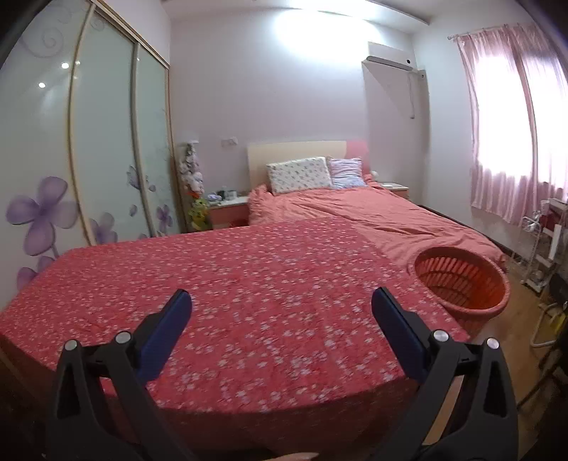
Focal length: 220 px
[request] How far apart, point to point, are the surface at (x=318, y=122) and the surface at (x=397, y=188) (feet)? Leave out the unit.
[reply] 4.0
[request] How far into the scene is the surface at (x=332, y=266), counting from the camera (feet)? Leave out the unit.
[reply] 1.4
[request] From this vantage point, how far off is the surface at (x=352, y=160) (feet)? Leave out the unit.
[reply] 7.8
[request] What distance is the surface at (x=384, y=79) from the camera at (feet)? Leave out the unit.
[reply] 7.2
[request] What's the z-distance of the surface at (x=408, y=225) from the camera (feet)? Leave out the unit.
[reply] 4.1
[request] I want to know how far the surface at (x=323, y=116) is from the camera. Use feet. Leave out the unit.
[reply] 7.5
